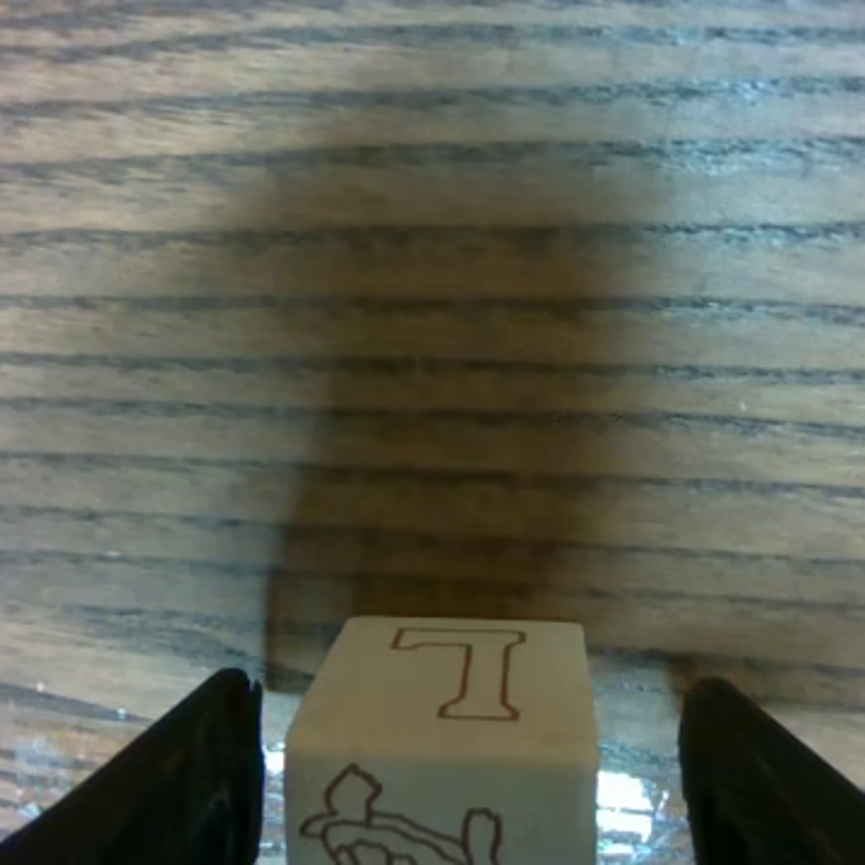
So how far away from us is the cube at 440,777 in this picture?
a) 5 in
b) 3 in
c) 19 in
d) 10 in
b
